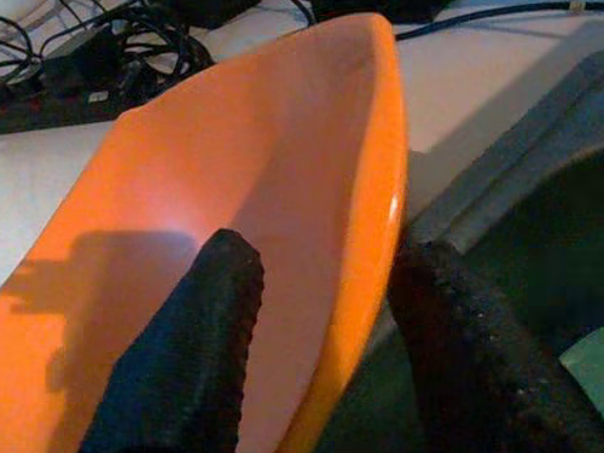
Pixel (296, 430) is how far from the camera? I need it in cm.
7.1 cm

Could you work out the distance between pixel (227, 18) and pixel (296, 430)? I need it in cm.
58.4 cm

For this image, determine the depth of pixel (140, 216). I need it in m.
0.219 m

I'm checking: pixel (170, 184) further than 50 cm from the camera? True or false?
False

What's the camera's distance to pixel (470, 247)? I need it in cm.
23.8 cm

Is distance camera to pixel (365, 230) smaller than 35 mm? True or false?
False

